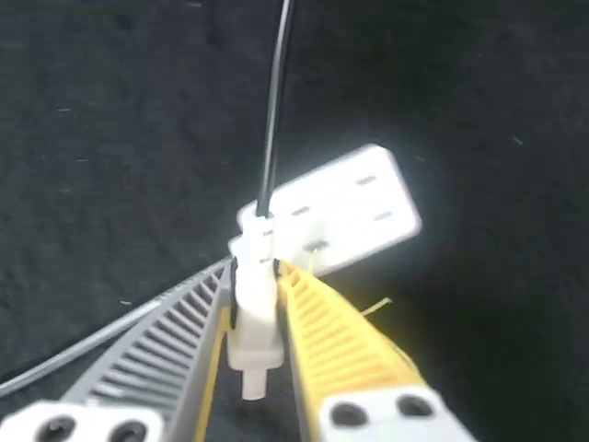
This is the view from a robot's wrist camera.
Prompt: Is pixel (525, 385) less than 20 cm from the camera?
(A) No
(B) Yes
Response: (B)

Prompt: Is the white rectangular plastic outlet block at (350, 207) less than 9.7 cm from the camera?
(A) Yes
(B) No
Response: (B)

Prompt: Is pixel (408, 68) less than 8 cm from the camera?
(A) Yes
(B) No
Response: (B)

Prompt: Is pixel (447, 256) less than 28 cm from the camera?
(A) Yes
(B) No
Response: (A)

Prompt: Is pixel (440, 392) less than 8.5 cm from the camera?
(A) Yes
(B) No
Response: (B)

